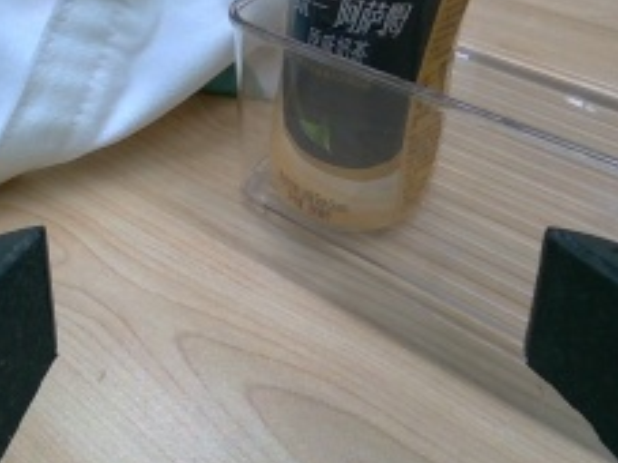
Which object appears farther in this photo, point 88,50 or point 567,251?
point 88,50

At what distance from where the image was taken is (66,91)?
204 millimetres

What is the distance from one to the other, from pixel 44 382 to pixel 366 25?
0.467 ft

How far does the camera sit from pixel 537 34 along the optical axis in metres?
0.318

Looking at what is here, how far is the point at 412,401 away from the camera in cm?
18.0

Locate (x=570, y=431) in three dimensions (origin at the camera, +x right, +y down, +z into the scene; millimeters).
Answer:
(73, 57, 179)

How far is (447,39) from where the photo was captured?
0.609 feet

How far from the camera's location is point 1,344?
3.01 inches

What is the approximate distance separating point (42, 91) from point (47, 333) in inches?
5.34

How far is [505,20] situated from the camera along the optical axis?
0.326 meters

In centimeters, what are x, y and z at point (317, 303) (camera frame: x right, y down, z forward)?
(0.2, 2.4, 20.0)

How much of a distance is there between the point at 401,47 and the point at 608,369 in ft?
0.382

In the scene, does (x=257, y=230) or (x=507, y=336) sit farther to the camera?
(x=257, y=230)

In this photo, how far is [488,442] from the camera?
0.174m

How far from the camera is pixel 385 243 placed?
214 millimetres

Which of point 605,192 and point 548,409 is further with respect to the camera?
point 548,409

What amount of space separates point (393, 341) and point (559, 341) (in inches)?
3.95

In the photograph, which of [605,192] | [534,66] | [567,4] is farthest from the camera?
[567,4]

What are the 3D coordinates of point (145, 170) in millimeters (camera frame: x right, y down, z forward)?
(-67, -25, 237)

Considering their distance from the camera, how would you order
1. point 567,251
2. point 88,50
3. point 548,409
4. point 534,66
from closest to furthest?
1. point 567,251
2. point 548,409
3. point 88,50
4. point 534,66

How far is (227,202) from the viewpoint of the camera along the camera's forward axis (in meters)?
0.228

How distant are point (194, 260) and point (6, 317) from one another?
0.131 metres

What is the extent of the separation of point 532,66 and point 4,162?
0.800 ft
